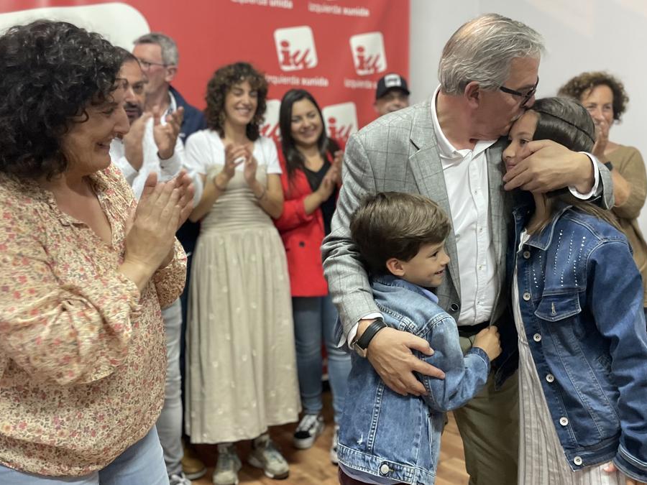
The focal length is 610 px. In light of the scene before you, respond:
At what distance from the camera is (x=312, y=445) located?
3.12 meters

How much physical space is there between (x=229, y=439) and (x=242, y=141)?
1.37 metres

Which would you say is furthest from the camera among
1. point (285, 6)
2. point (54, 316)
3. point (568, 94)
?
point (285, 6)

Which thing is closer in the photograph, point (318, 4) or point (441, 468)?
point (441, 468)

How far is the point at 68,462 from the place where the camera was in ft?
3.74

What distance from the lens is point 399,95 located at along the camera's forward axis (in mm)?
3548

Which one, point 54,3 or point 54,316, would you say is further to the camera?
point 54,3

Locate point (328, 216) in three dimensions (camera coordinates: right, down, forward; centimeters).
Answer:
(2, -13, 313)

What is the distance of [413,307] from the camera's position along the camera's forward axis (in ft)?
4.42

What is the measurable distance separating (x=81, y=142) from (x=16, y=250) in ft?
0.76

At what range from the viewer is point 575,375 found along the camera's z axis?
1359 mm

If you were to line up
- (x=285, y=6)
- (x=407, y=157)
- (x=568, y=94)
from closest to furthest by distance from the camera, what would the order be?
1. (x=407, y=157)
2. (x=568, y=94)
3. (x=285, y=6)

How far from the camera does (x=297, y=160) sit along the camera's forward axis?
304 centimetres

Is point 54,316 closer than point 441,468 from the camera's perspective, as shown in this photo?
Yes

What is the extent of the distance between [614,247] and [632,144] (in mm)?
2447

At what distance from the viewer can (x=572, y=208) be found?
1.38m

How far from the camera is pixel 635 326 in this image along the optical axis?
1.25m

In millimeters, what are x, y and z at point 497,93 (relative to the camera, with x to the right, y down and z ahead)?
(403, -344, 1405)

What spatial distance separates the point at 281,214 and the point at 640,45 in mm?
2163

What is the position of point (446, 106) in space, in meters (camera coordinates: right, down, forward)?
(0.31, -0.34, 1.54)

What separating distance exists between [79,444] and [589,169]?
1.17 meters

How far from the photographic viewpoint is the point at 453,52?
1.46 meters

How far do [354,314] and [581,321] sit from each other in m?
0.51
